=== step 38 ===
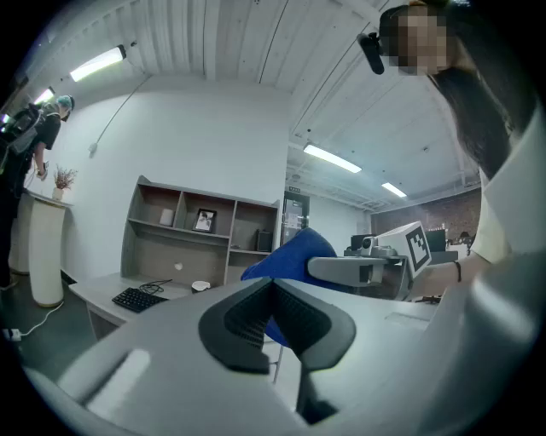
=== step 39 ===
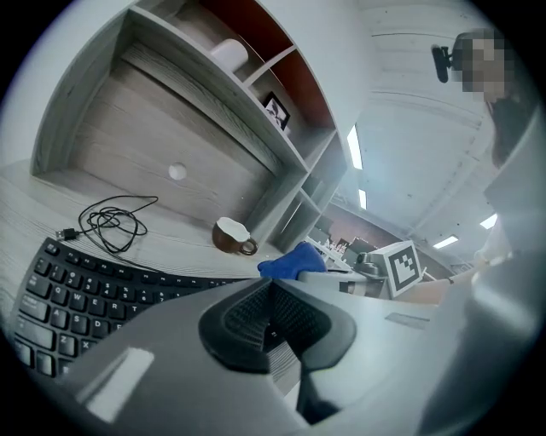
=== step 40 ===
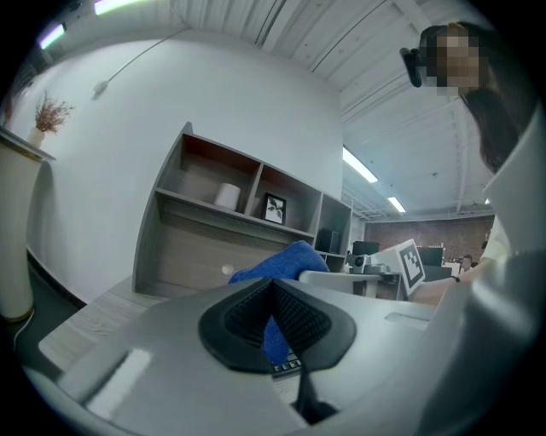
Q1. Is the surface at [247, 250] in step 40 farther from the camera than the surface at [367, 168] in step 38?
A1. no

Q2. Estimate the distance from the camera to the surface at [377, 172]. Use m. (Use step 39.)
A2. 2.43 meters

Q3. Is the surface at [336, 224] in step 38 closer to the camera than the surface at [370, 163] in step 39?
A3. no

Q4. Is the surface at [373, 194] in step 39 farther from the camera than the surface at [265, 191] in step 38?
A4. yes

